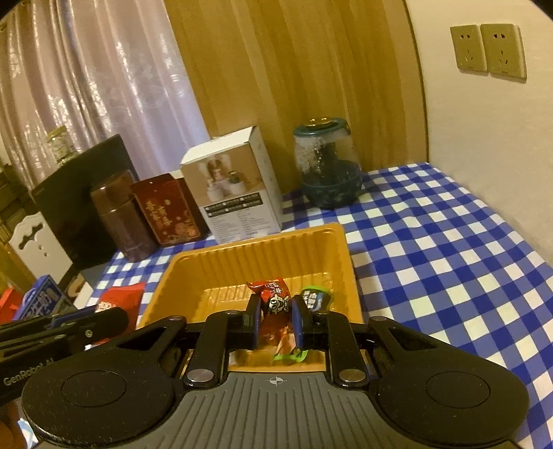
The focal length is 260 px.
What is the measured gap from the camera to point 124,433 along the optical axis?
0.107 ft

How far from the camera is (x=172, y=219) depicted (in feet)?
1.696

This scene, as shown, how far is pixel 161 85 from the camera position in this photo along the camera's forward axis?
3.737 feet

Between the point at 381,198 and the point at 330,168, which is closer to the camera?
the point at 330,168

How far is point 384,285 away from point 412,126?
0.427 metres

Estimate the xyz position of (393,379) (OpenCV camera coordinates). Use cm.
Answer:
(2.9, 3.5, 5.2)

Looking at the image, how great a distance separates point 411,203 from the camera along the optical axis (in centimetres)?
44.7

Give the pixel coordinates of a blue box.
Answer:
[41, 302]

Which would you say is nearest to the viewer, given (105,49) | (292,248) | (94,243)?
(292,248)

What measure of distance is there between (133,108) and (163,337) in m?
1.569

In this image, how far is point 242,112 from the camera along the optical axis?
49.4cm

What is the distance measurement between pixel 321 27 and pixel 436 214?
437mm

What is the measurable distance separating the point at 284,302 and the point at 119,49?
163.0cm

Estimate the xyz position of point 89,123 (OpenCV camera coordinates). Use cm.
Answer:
(-111.8, -68.6, 112.7)

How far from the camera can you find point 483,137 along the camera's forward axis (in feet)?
1.093

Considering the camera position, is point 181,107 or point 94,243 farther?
point 181,107

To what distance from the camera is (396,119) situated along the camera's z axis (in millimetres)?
511

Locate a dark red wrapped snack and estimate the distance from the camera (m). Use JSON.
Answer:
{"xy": [275, 304], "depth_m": 0.132}

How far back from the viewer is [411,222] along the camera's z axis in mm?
404
